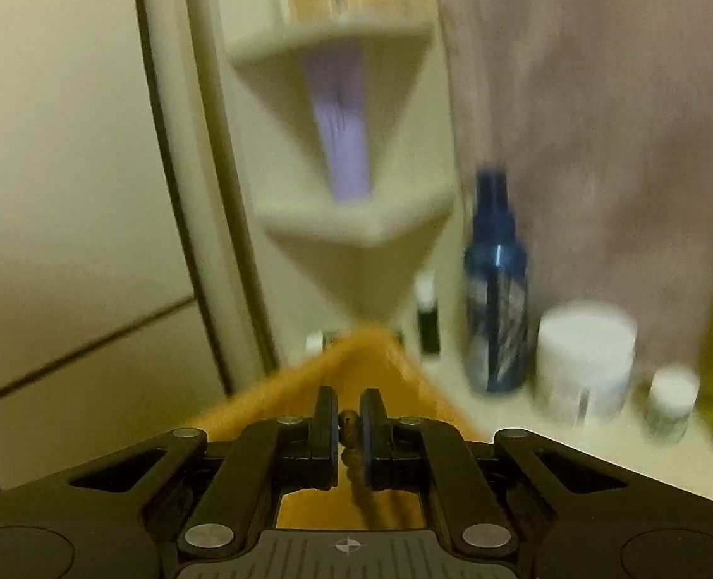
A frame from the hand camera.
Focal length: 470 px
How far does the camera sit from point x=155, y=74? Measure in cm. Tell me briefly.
Roughly 44.8 centimeters from the viewpoint.
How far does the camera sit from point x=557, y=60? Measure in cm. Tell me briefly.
Roughly 22.7 centimeters from the viewpoint.
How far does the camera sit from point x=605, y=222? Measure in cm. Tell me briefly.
Roughly 24.6 centimeters from the viewpoint.
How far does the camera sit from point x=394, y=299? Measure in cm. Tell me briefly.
Roughly 40.3 centimeters from the viewpoint.
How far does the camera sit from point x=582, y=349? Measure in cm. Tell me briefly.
Roughly 23.8 centimeters from the viewpoint.
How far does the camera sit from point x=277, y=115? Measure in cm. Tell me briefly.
Roughly 34.2 centimeters from the viewpoint.
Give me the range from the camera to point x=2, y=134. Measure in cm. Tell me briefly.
Its depth is about 34.8 centimeters.
